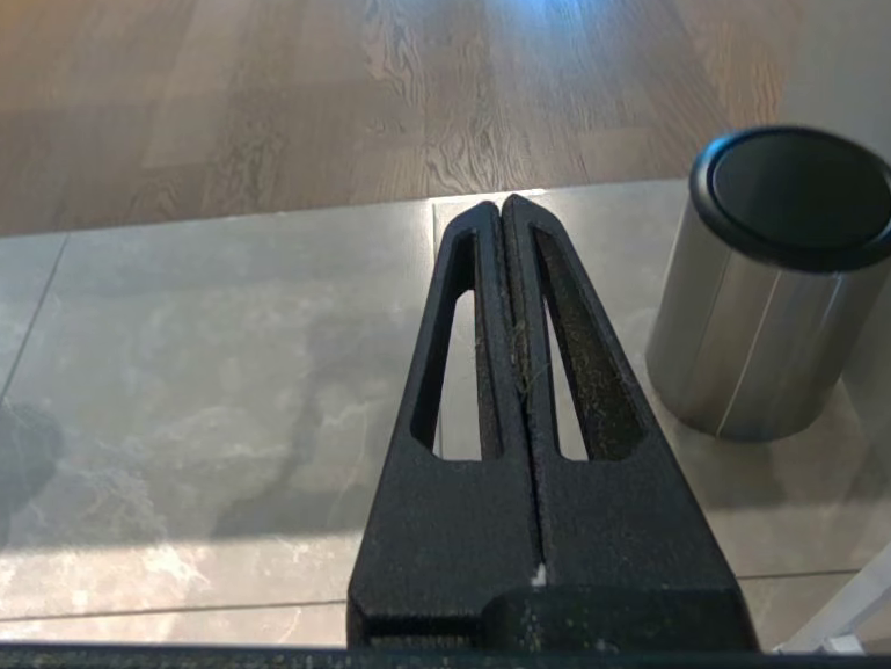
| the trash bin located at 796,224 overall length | 35.8cm |
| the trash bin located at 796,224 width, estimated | 19.7cm |
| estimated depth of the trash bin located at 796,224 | 68.9cm |
